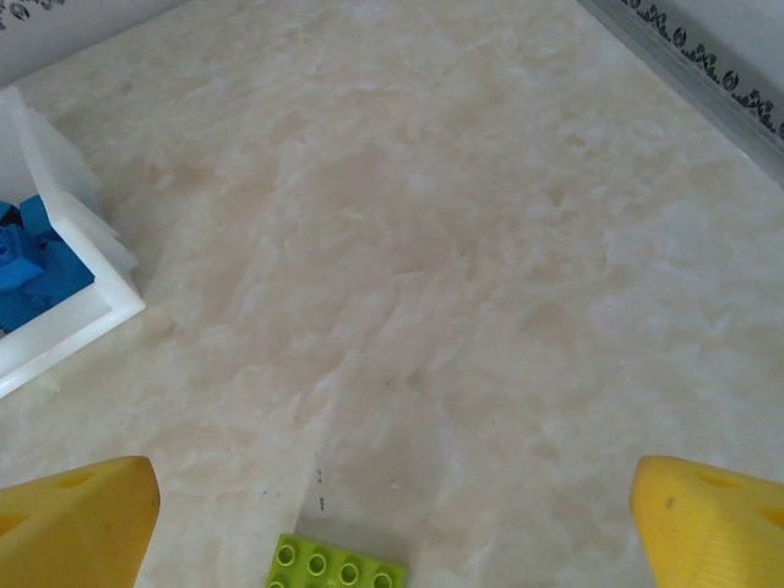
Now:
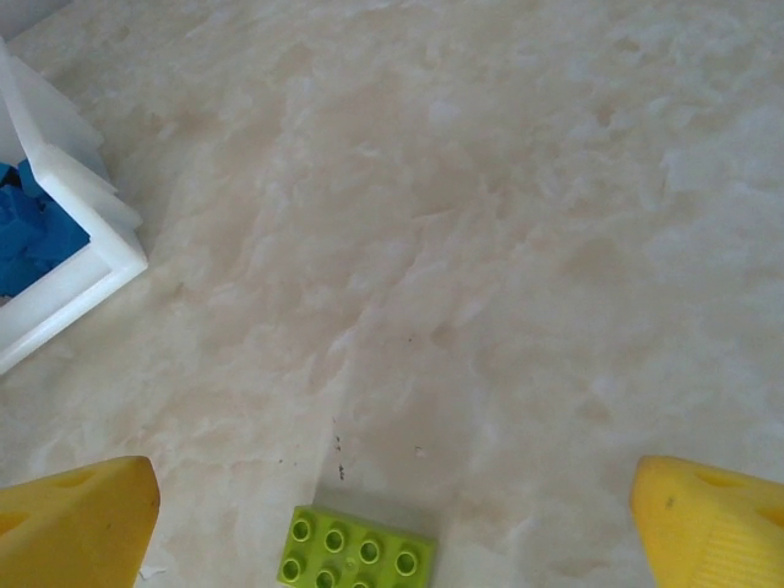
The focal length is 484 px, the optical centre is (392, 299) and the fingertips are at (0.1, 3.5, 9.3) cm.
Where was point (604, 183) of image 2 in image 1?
[556, 254]
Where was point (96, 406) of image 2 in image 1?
[82, 438]
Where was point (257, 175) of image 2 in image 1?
[251, 228]
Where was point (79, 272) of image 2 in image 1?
[79, 310]
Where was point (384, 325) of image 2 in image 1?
[364, 369]
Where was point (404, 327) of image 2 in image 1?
[382, 372]
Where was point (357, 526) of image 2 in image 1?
[337, 551]
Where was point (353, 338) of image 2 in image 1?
[335, 381]
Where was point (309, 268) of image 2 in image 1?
[297, 316]
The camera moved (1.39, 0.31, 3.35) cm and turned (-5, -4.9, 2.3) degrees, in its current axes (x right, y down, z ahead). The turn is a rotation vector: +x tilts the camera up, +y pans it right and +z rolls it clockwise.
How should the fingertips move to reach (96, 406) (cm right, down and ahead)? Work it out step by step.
Match in image 1: (82, 438)
Lens distortion: small
Without the rotation = (82, 438) rotated by (5, 4.9, -2.3) degrees = (148, 398)
Disparity in x = 148 - 96 = 52 px
Pixels from centre = 148 - 392 = -244 px
Depth = (focal length · move right - pixels from centre · move ahead) / disparity = (484 · 1.39 - (-244) · 3.35) / 52 = (672.76 - (-817.4)) / 52 = 1490.16 / 52 = 28.7 cm
Right of the camera ≈ -17.8 cm
Down from the camera ≈ 6.4 cm
Offset = (right, down, depth) - fingertips = (-17.8, 6.4, 28.7) - (0.1, 3.5, 9.3) = (-17.9, 2.9, 19.4) cm
Between the fingers? no
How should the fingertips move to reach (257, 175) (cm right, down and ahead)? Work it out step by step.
Match in image 1: (251, 228)
Lens distortion: small
Without the rotation = (251, 228) rotated by (5, 4.9, -2.3) degrees = (290, 191)
Disparity in x = 290 - 257 = 33 px
Pixels from centre = 290 - 392 = -102 px
Depth = (focal length · move right - pixels from centre · move ahead) / disparity = (484 · 1.39 - (-102) · 3.35) / 33 = (672.76 - (-341.7)) / 33 = 1014.46 / 33 = 30.7 cm
Right of the camera = (x - centre x) · depth / focal length = (257 - 392) · 30.7 / 484 = -8.6 cm
Down from the camera = (y - centre y) · depth / focal length = (175 - 299) · 30.7 / 484 = -7.9 cm
Offset = (right, down, depth) - fingertips = (-8.6, -7.9, 30.7) - (0.1, 3.5, 9.3) = (-8.7, -11.4, 21.4) cm
Between the fingers? no
